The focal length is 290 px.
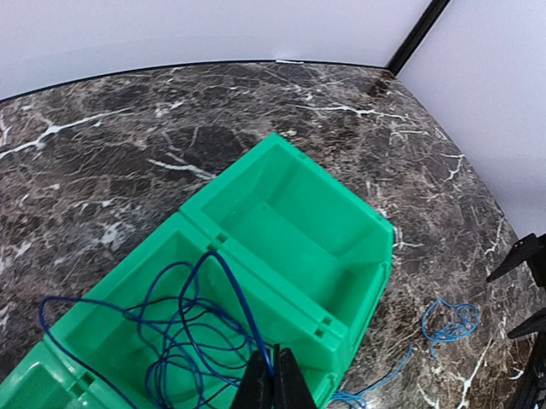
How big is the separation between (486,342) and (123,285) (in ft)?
1.52

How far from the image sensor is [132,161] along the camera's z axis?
11.36 inches

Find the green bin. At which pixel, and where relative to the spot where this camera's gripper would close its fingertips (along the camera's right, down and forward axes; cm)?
[358, 294], offset (8.4, 2.8, 16.2)

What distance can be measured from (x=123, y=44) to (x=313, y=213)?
1.162 ft

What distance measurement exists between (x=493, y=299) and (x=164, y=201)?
505 mm

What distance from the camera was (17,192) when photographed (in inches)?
8.79

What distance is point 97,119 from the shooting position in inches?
11.84

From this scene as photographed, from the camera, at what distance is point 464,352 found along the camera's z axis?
29.2cm

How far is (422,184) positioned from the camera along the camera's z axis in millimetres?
437

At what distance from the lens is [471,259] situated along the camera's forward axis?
38.8cm

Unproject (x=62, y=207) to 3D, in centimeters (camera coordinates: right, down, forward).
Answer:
(-19.6, 0.2, 23.6)

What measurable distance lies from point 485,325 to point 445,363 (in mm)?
118

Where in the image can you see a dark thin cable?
(223, 285)

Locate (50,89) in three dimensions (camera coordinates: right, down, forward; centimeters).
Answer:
(-29.1, -15.7, 30.0)

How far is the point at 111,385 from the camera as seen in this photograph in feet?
0.40

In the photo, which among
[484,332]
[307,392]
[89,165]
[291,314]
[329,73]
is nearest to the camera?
[307,392]

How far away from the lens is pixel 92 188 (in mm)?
257

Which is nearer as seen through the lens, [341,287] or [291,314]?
[291,314]

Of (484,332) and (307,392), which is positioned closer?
(307,392)
